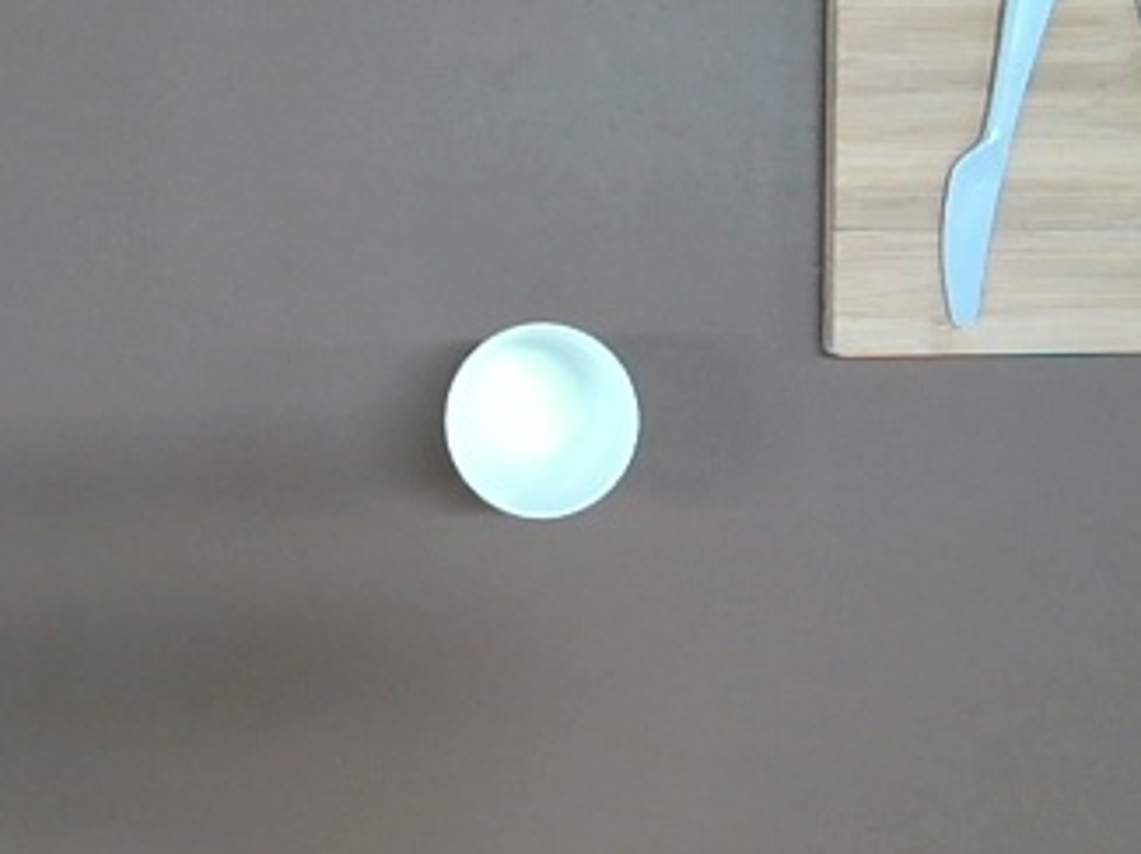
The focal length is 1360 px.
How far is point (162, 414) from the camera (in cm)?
61.5
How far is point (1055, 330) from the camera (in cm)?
59.1
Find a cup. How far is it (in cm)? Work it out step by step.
Pixel: (544, 418)
Opposite edges: (542, 323), (542, 516)
Span in pixels = 516 − 323 = 193 px
True span ≈ 8.3 cm
Distance = focal length × true span ÷ span in pixels = 1360 × 8.3 ÷ 193 = 58.5 cm
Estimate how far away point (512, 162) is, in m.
0.599
